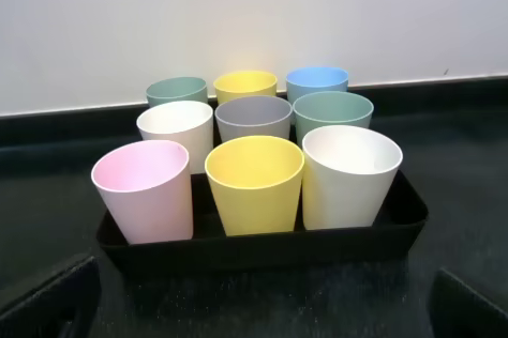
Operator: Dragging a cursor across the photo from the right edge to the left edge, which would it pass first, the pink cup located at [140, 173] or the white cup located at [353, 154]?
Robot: the white cup
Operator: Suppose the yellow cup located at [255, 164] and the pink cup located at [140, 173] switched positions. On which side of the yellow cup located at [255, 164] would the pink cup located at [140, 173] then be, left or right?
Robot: right
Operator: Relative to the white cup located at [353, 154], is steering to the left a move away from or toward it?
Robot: away from
